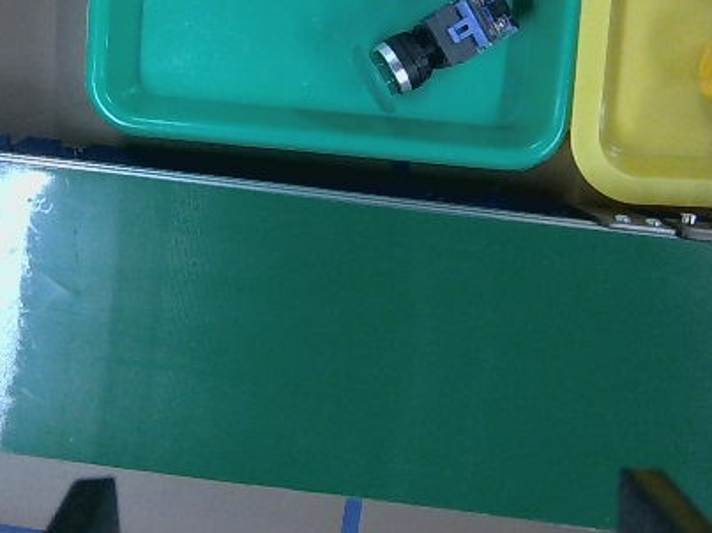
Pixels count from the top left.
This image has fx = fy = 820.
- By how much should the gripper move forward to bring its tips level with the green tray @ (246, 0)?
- 29.8 cm
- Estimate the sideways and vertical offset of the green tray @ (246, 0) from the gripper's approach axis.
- left 4.3 cm, then up 13.1 cm
